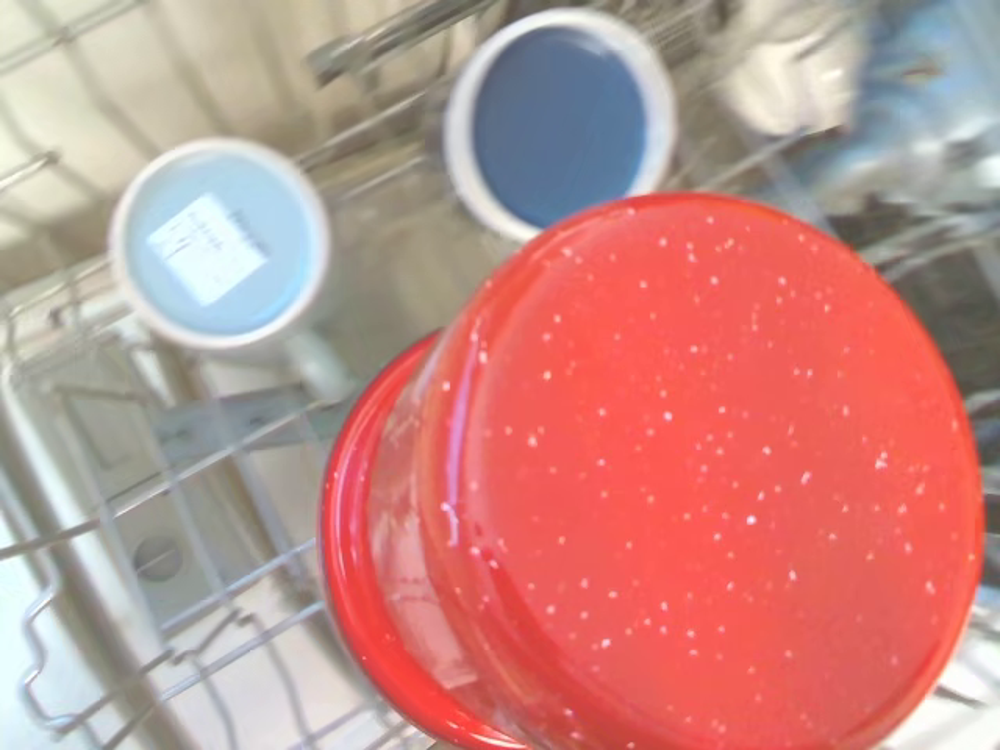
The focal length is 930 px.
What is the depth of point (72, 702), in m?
0.64
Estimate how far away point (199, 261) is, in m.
0.35
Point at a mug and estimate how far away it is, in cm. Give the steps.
Position in the image: (221, 246)
Opposite edges: (116, 207), (331, 286)
Size in the image = √((331 − 116)² + (286 − 207)²) = 229 px
True size ≈ 8.3 cm
Distance = focal length × true size ÷ size in the image = 930 × 8.3 ÷ 229 = 33.7 cm
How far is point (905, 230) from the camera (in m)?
0.46
